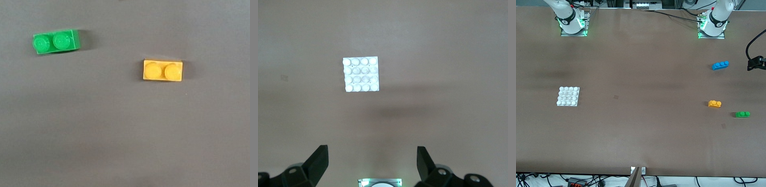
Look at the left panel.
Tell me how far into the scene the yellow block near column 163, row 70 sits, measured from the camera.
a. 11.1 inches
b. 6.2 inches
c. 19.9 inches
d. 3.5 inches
c.
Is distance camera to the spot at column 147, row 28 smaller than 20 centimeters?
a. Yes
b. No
b.
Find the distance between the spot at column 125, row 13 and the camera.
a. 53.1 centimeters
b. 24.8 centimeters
a.
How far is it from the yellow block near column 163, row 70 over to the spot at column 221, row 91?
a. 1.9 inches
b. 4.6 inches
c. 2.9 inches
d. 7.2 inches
b.
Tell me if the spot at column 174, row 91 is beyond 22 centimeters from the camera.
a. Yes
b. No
a.
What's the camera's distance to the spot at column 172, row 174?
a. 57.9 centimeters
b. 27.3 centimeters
a.
